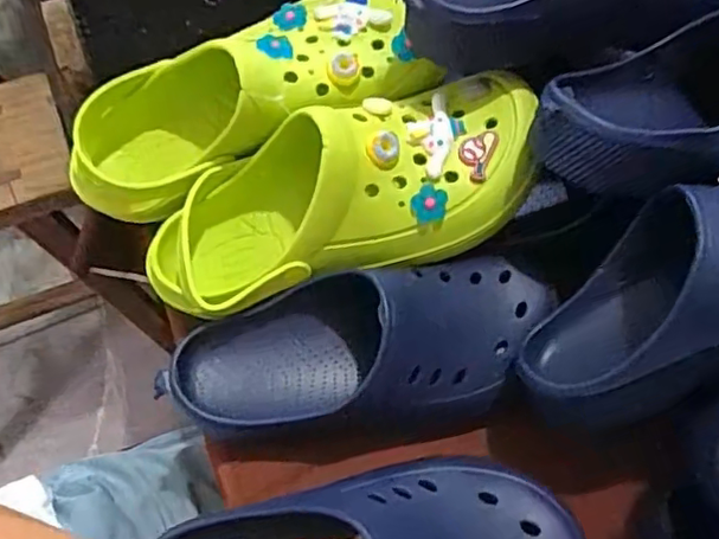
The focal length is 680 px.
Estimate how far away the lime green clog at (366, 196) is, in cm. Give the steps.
Opposite edges: (146, 251), (531, 152)
True size: about 27.4 cm
Size in the image = sqrt((531 - 146)^2 + (251 - 152)^2) = 398 px
Depth = focal length * true size / size in the image = 680 * 27.4 / 398 = 46.8 cm
